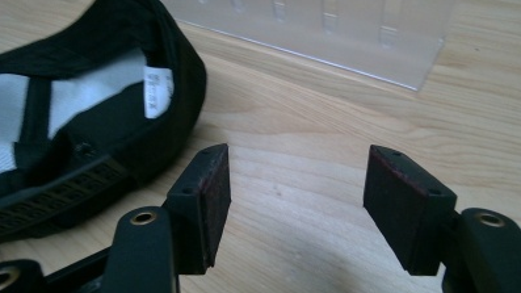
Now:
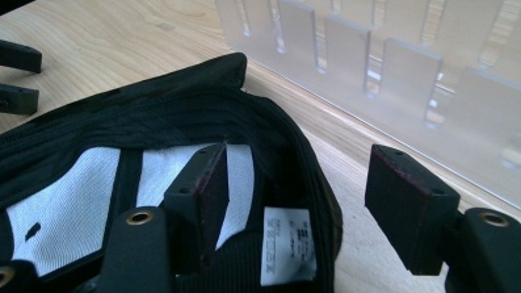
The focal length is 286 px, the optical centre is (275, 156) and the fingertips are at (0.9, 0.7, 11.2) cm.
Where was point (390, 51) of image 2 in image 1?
out of view
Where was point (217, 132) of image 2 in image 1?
[114, 46]
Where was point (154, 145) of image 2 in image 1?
[63, 73]
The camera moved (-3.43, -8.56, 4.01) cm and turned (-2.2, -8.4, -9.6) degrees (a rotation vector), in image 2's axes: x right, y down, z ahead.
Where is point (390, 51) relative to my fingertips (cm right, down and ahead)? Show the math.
In image 1: out of view, so can't triangulate
Depth by eye ~ 14.5 cm
Right of the camera = (x - centre x) * depth / focal length = (390 - 275) * 14.5 / 286 = 5.8 cm
Down from the camera = (y - centre y) * depth / focal length = (51 - 156) * 14.5 / 286 = -5.3 cm
Offset = (right, down, depth) - fingertips = (5.8, -5.3, 14.5) - (0.9, 0.7, 11.2) = (4.9, -6.0, 3.3) cm
Between the fingers? no
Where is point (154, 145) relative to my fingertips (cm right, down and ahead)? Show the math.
In image 1: (63, 73)
Lens distortion: small
With the camera's turn undone = (63, 73) rotated by (2.2, 8.4, 9.6) degrees = (135, 40)
Disparity in y = 40 - 145 = -105 px
Pixels from centre = 40 - 156 = -116 px
Depth = (focal length * move down - pixels from centre * move ahead) / disparity = (286 * (-8.56) - (-116) * 4.01) / (-105) = (-2448.16 - (-465.16)) / (-105) = -1983 / (-105) = 18.9 cm
Right of the camera = (x - centre x) * depth / focal length = (154 - 275) * 18.9 / 286 = -8.0 cm
Down from the camera = (y - centre y) * depth / focal length = (145 - 156) * 18.9 / 286 = -0.7 cm
Offset = (right, down, depth) - fingertips = (-8.0, -0.7, 18.9) - (0.9, 0.7, 11.2) = (-8.9, -1.4, 7.7) cm
Between the fingers? no
